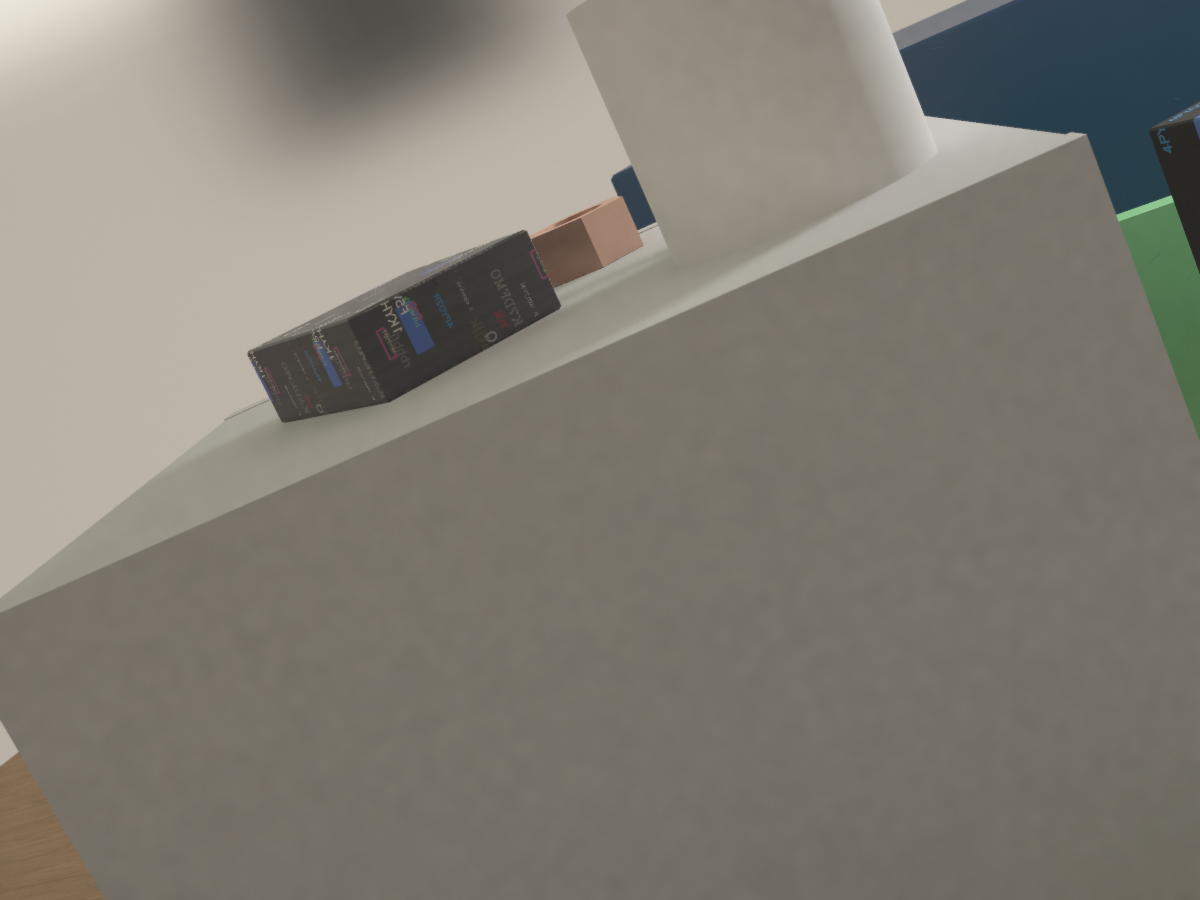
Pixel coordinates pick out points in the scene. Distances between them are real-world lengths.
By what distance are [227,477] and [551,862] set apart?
15.4 centimetres

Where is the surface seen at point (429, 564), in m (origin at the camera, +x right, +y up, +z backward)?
(-0.044, -0.030, -0.382)

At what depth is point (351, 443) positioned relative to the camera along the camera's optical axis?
0.40 meters

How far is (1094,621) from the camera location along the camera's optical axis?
0.38 meters

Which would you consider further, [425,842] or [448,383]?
[448,383]

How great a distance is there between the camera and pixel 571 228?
548 mm

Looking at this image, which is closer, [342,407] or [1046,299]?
[1046,299]

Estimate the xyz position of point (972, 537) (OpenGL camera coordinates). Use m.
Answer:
(0.095, -0.022, -0.375)

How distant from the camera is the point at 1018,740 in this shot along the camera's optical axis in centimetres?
38.8

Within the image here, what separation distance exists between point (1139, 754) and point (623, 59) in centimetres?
23.9

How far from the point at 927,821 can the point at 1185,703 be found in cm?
7.4

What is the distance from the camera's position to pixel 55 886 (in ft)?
11.74

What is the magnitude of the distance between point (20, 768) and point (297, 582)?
488.3 centimetres

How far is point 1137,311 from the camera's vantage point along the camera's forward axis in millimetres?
359

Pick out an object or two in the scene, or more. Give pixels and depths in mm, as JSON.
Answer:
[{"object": "nut", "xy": [586, 241], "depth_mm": 548}]

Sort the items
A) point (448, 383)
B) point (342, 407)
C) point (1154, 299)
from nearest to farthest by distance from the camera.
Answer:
point (448, 383)
point (342, 407)
point (1154, 299)

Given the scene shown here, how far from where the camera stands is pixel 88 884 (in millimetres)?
3491

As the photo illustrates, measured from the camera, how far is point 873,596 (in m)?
0.38
